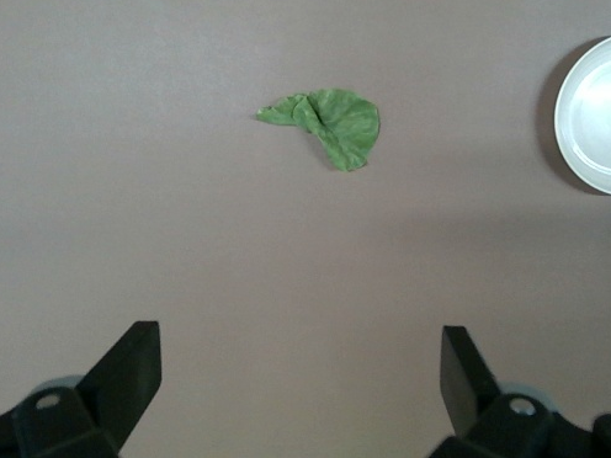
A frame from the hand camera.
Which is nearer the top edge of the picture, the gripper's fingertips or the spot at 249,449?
The gripper's fingertips
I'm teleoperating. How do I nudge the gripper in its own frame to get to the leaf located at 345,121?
Right: 2.7 cm, up: 8.3 cm, forward: 43.5 cm
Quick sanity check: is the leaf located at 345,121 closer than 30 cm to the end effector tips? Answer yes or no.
No
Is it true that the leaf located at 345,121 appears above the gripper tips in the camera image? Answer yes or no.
Yes
